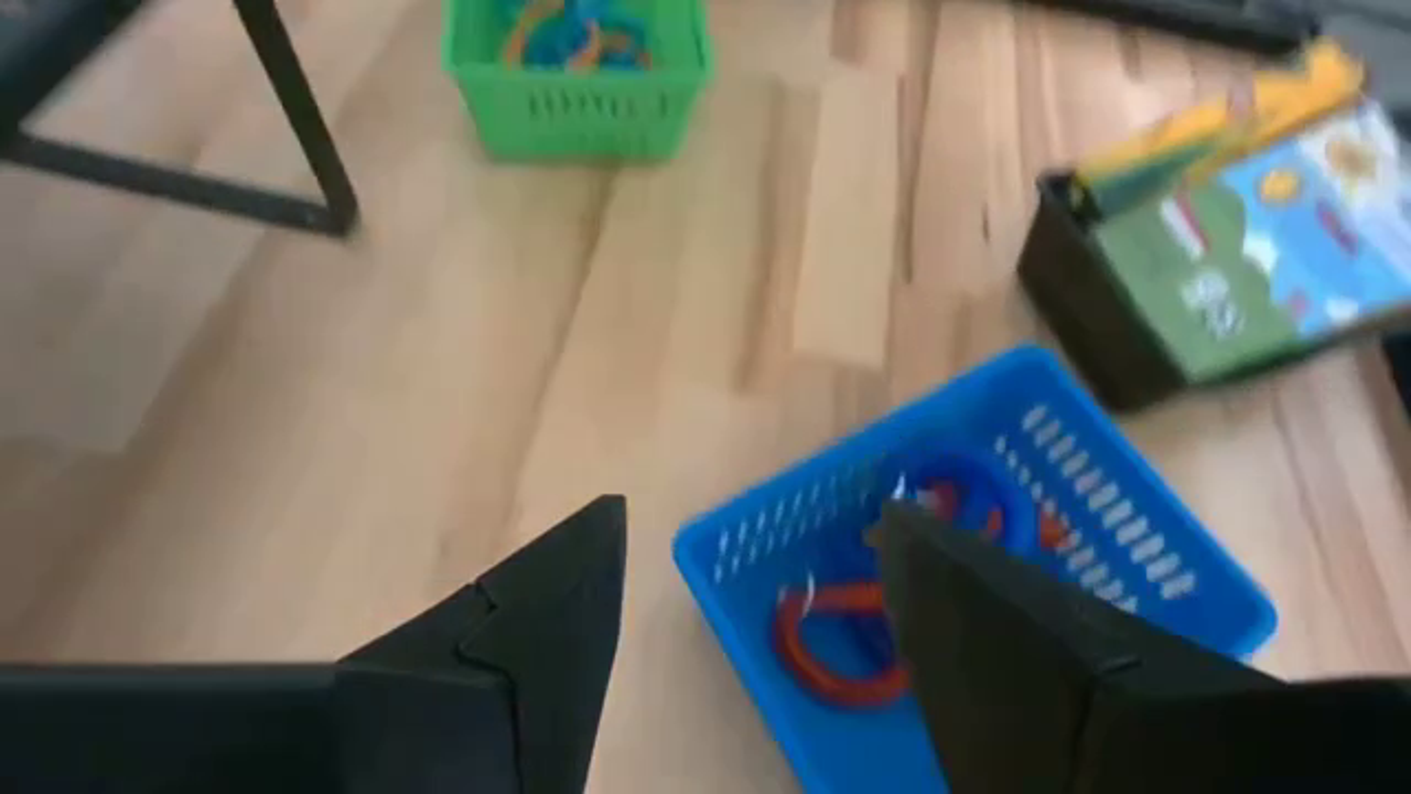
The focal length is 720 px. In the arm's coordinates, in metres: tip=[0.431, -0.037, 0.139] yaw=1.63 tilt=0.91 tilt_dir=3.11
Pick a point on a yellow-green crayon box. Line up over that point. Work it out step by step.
Yellow-green crayon box: pixel (1235, 184)
Where the gripper would land: (677, 689)
Gap right in the image ≈ 0.205 m
Gap up in the image ≈ 0.172 m
Image right, in the arm's axes = (cos(yaw), sin(yaw)) = (cos(1.63), sin(1.63)) = (-0.059, 0.998)
Image up, in the arm's axes = (-sin(yaw), cos(yaw)) = (-0.998, -0.059)
Move = gap right × image right + gap up × image up = 0.205 × (-0.059, 0.998) + 0.172 × (-0.998, -0.059) = (-0.184, 0.194) m
New position = tip + move = (0.431, -0.037) + (-0.184, 0.194) = (0.247, 0.157) m
Length of the move = √((-0.184)² + 0.194²) = 0.267 m
Lined up before moving (within 0.02 m)? 0.267 ≥ 0.02, so no
